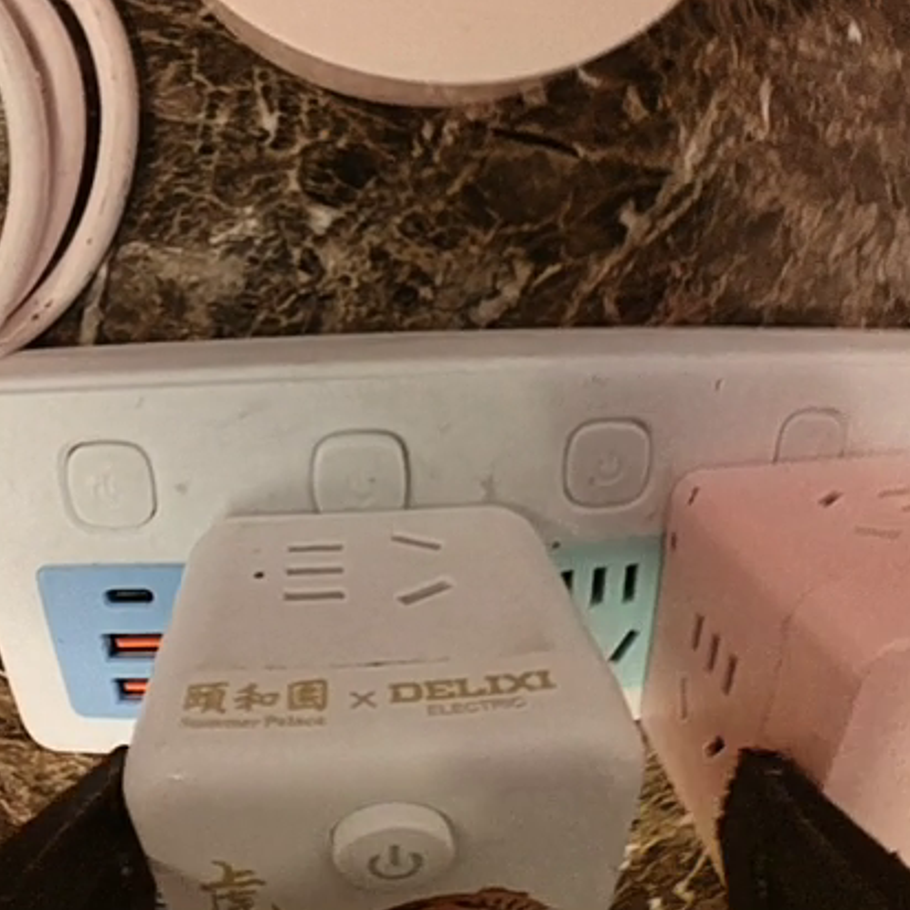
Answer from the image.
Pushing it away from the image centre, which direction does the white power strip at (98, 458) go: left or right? left
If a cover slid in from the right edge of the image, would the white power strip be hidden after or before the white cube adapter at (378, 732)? after
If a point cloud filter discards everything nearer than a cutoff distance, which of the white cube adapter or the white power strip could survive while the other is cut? the white power strip
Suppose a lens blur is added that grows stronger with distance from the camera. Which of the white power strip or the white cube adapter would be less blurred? the white cube adapter
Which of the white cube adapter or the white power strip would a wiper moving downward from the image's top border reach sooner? the white power strip
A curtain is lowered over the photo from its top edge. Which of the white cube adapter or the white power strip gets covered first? the white power strip
